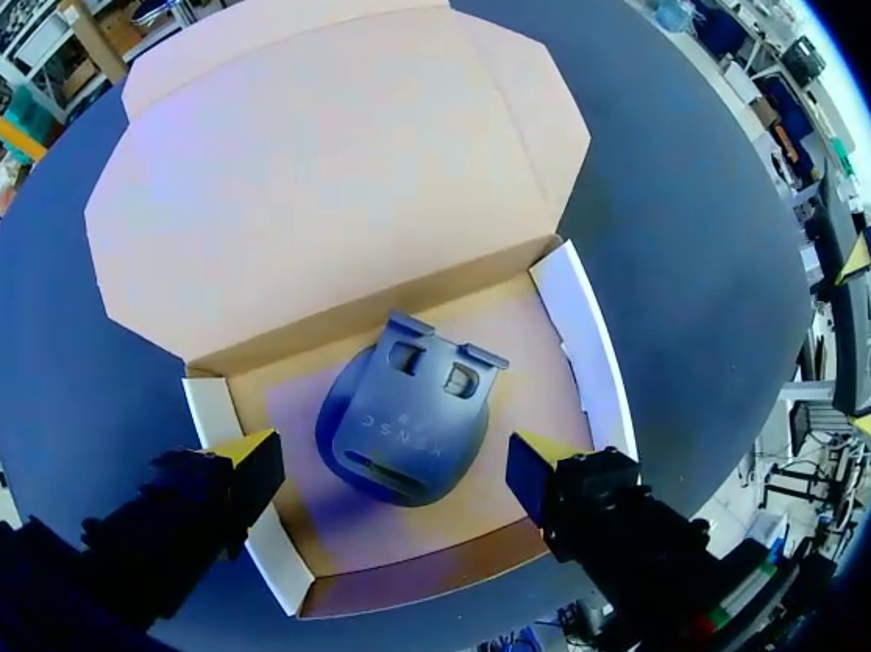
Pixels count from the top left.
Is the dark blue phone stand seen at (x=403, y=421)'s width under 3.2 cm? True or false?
False.
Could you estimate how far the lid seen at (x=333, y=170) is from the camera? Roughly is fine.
12 cm.
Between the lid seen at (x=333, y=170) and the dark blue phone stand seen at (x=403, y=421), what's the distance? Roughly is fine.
11 cm.
